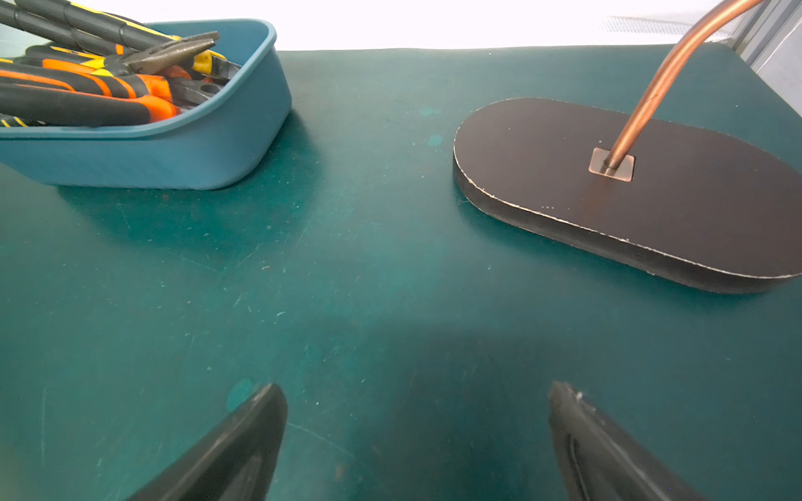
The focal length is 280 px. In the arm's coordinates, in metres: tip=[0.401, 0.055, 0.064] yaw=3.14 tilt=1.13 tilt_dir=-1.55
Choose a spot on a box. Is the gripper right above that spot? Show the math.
Box: pixel (173, 155)
Where the gripper would land: (417, 427)
Error right in the image: about -0.176 m
Error up in the image: about 0.155 m
Image right, in the arm's axes = (cos(yaw), sin(yaw)) = (cos(3.14), sin(3.14)) = (-1.000, 0.002)
Image up, in the arm's axes = (-sin(yaw), cos(yaw)) = (-0.002, -1.000)
Move = error right * image right + error up * image up = -0.176 * (-1.000, 0.002) + 0.155 * (-0.002, -1.000) = (0.176, -0.155) m
Goal = tip + move = (0.401, 0.055) + (0.176, -0.155) = (0.577, -0.100) m
Length of the move = sqrt(0.176^2 + (-0.155)^2) = 0.235 m
Lined up (within 0.02 m)? 0.235 >= 0.02, so no
